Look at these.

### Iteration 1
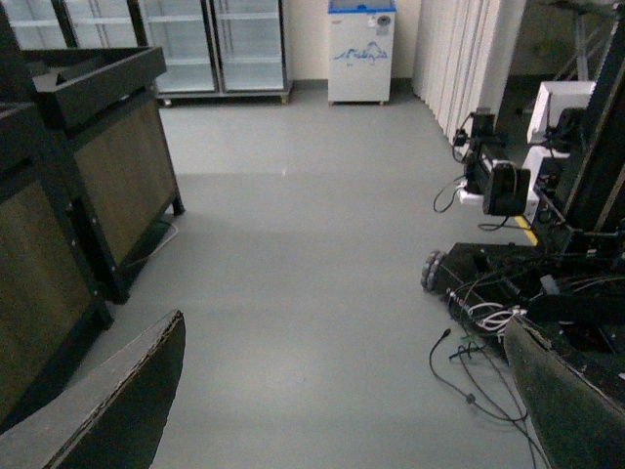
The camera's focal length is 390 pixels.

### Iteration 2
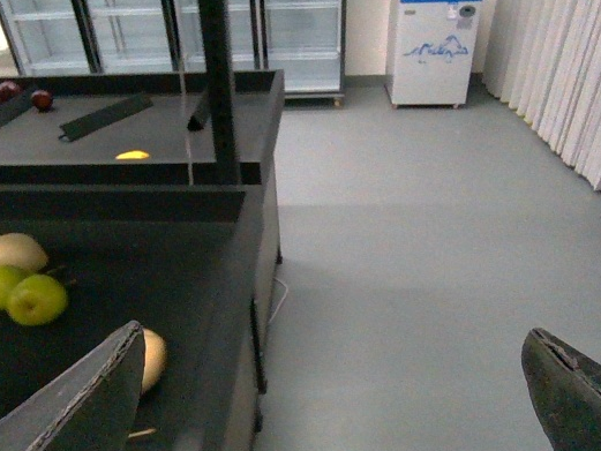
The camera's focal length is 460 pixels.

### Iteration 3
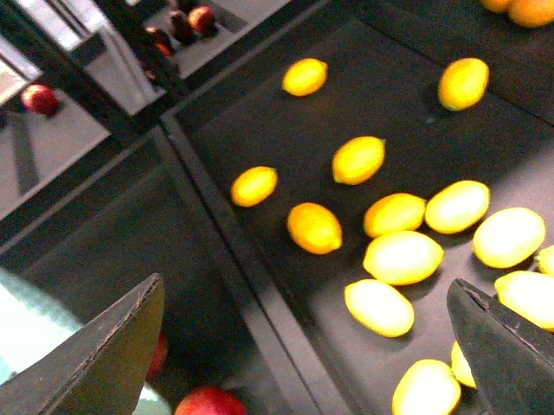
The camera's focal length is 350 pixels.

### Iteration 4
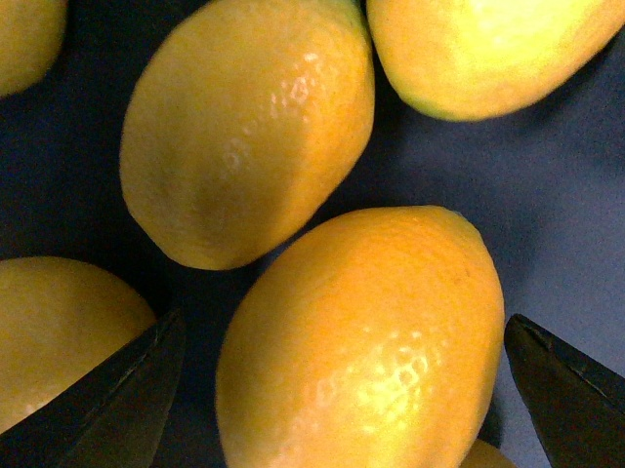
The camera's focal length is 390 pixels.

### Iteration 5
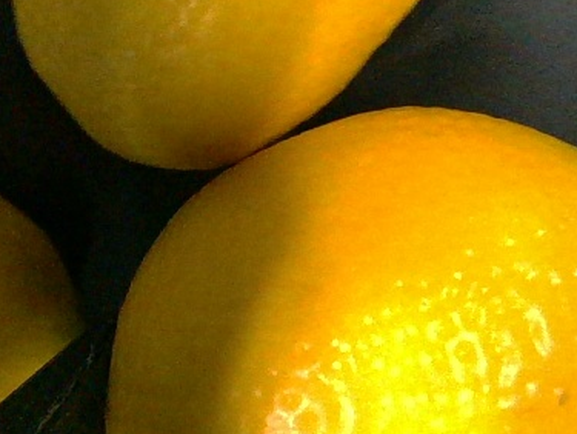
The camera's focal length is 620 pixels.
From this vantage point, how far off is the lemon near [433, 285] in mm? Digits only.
63
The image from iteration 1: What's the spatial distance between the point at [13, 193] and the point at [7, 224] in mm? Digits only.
82
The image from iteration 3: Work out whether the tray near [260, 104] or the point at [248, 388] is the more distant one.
tray near [260, 104]
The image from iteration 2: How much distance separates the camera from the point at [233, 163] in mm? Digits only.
879
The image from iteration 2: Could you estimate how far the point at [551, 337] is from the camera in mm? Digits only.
93
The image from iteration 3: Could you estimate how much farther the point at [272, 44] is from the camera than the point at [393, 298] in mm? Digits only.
350
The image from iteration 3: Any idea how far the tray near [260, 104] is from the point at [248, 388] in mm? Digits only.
559
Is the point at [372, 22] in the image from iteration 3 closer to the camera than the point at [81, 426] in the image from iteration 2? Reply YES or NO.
NO.
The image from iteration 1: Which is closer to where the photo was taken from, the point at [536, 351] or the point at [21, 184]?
point at [536, 351]
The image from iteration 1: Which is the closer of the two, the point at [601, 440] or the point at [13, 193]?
point at [601, 440]
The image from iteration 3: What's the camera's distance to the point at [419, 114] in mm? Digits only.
576
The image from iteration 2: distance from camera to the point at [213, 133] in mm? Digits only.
865
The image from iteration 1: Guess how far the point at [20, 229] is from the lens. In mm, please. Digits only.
951
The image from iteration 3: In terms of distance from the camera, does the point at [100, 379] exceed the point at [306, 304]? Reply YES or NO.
NO.
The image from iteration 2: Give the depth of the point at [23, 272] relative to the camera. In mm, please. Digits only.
707
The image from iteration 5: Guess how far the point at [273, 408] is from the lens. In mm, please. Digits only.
62
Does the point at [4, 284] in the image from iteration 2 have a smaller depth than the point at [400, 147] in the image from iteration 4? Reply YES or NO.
NO.
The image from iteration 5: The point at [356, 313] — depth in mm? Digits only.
62
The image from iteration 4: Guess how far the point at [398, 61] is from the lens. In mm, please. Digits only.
82
